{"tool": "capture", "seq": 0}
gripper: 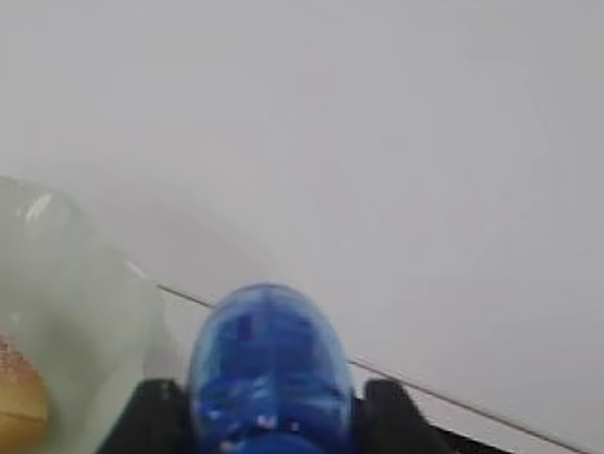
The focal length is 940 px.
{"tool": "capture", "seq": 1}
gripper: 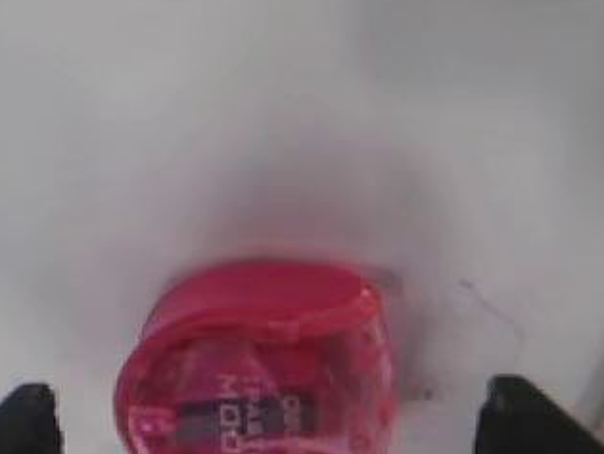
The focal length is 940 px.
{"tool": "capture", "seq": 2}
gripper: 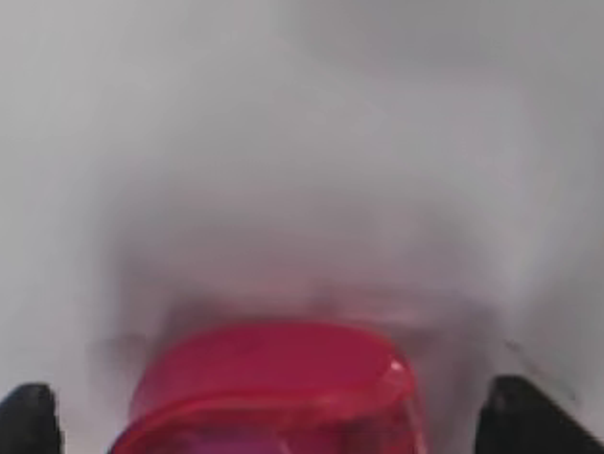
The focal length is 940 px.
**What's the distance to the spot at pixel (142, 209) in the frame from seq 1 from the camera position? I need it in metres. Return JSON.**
{"estimate_m": 0.142}

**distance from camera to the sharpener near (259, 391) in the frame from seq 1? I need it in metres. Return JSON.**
{"estimate_m": 0.134}

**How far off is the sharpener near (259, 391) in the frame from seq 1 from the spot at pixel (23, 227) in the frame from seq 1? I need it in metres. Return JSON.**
{"estimate_m": 0.046}

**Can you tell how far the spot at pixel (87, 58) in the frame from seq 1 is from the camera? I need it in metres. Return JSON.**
{"estimate_m": 0.133}

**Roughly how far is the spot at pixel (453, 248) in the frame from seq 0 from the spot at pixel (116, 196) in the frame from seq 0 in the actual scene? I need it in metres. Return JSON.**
{"estimate_m": 0.171}

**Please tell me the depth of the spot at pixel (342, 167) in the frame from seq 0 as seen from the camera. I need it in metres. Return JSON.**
{"estimate_m": 0.490}

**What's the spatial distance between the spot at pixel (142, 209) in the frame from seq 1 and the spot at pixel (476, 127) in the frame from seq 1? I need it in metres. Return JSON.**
{"estimate_m": 0.051}

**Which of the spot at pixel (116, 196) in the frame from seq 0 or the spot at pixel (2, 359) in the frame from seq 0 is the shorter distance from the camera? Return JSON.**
{"estimate": "spot at pixel (2, 359) in the frame from seq 0"}

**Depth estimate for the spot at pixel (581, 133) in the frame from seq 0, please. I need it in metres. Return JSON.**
{"estimate_m": 0.505}

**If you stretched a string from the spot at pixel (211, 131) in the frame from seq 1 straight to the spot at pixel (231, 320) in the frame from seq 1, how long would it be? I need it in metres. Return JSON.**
{"estimate_m": 0.028}

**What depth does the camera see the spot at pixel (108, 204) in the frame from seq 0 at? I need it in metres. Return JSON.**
{"estimate_m": 0.474}

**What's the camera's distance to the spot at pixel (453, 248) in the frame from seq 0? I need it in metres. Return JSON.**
{"estimate_m": 0.455}

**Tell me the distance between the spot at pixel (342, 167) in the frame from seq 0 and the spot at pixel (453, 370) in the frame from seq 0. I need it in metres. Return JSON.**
{"estimate_m": 0.130}

